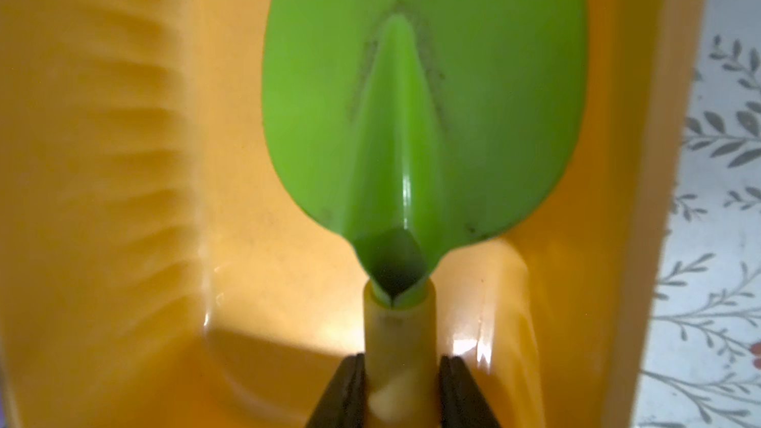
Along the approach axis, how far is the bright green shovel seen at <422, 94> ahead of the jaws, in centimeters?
The bright green shovel seen at <422, 94>: 1.0 centimeters.
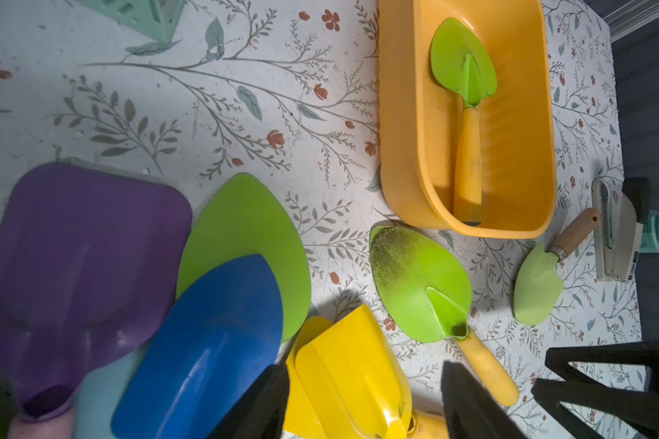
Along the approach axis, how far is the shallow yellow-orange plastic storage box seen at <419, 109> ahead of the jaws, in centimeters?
The shallow yellow-orange plastic storage box seen at <419, 109>: 11.5 centimeters.
